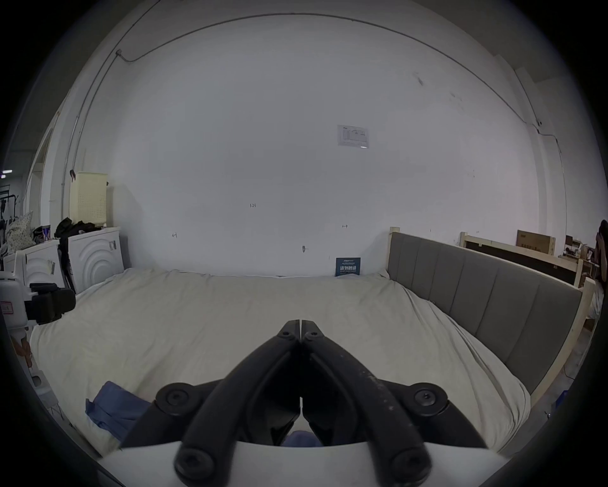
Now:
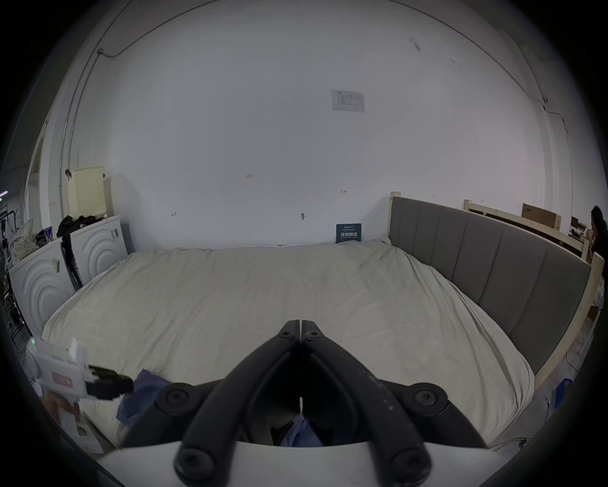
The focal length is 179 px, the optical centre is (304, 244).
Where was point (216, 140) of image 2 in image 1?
[223, 166]
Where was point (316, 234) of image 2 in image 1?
[316, 267]
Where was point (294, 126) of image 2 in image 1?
[300, 159]
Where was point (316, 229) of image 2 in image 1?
[316, 262]
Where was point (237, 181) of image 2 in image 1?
[241, 209]
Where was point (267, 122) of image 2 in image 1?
[274, 153]
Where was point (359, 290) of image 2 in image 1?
[360, 325]
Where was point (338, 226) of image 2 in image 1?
[338, 260]
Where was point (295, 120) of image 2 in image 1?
[301, 153]
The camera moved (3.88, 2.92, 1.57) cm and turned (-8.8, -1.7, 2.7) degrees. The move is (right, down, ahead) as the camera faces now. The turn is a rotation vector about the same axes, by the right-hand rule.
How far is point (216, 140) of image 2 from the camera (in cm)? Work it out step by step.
Match in image 1: (223, 166)
Lens distortion: too large to triangulate
Estimated depth ≈ 98.7 cm
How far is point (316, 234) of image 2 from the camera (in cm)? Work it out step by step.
Match in image 1: (316, 267)
Lens distortion: small
Corrected for the turn = (316, 267) rotated by (8.8, 1.7, -2.7) degrees = (322, 239)
Disparity in x = 322 - 316 = 6 px, too small to triangulate
Estimated depth ≈ 120.5 cm
